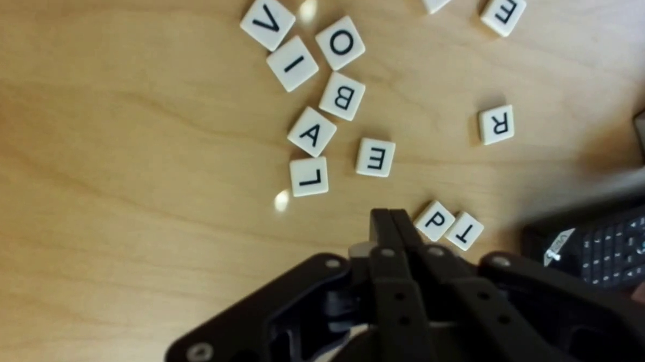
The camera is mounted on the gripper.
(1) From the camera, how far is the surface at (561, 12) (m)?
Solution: Somewhere near 0.215 meters.
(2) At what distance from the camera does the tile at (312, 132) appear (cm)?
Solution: Close to 19.7 centimeters.
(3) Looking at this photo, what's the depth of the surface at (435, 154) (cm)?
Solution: I'd estimate 22.0 centimeters.
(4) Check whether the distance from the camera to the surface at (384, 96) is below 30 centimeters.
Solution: Yes
